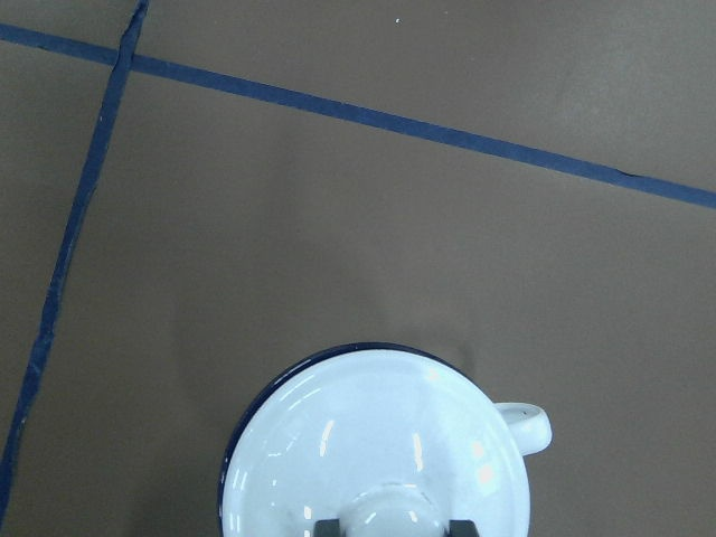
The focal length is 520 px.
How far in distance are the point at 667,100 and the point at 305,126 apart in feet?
0.717

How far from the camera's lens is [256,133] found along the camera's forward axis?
11.79 inches

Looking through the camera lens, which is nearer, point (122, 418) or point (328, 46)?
point (122, 418)

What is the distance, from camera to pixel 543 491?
291mm

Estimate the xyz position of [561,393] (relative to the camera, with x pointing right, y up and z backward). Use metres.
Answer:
(0.115, -0.069, -0.296)

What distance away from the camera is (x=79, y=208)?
291mm

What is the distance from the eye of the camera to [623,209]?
30.7 centimetres

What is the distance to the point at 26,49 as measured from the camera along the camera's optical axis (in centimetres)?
29.7

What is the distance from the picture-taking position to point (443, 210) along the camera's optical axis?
301 millimetres

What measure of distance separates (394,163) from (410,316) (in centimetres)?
8.8

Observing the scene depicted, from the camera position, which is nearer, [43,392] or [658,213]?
[43,392]

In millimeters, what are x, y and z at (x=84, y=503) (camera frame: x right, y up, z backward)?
(-147, -125, -278)

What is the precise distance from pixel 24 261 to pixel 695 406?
1.276 feet

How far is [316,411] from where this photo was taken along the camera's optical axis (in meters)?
0.184

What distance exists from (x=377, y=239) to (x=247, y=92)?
114 mm

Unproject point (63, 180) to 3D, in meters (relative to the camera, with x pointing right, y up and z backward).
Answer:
(-0.166, 0.051, -0.292)

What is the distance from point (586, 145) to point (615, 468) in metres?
0.187

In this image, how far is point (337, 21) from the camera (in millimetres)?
307

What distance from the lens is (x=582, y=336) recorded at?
299 mm

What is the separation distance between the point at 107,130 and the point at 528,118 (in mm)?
244
